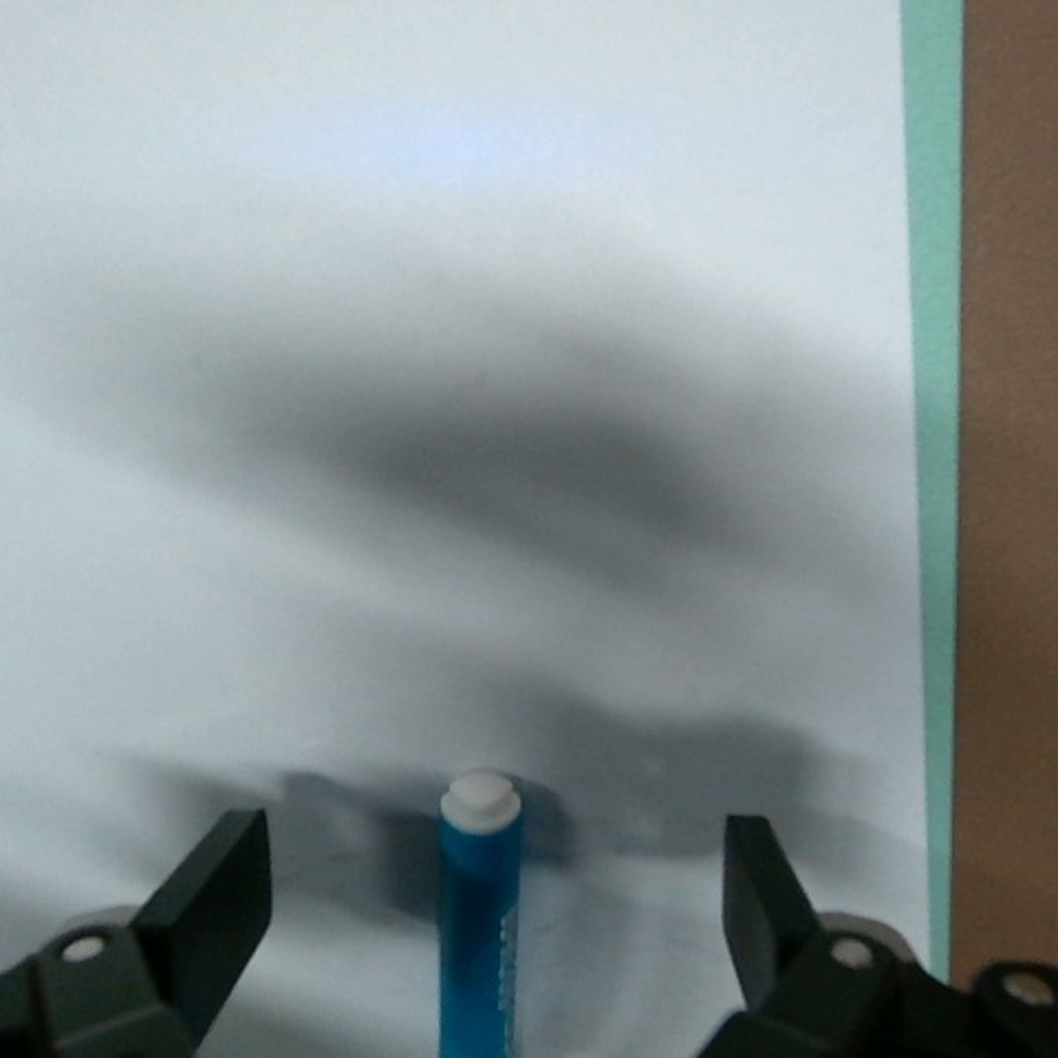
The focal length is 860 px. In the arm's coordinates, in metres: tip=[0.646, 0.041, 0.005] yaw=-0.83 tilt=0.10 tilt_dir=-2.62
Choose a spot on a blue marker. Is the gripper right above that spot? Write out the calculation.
Blue marker: pixel (479, 929)
Going straight down, the gripper lands at: (504, 843)
Gap right in the image ≈ -0.005 m
Gap up in the image ≈ -0.016 m
Image right, in the arm's axes = (cos(yaw), sin(yaw)) = (cos(-0.83), sin(-0.83)) = (0.675, -0.738)
Image up, in the arm's axes = (-sin(yaw), cos(yaw)) = (0.738, 0.675)
Move = gap right * image right + gap up * image up = -0.005 * (0.675, -0.738) + (-0.016) * (0.738, 0.675) = (-0.015, -0.007) m
Goal = tip + move = (0.646, 0.041) + (-0.015, -0.007) = (0.631, 0.034) m
Distance to move = sqrt((-0.015)^2 + (-0.007)^2) = 0.017 m
Lined up (within 0.02 m)? 0.017 < 0.02, so yes
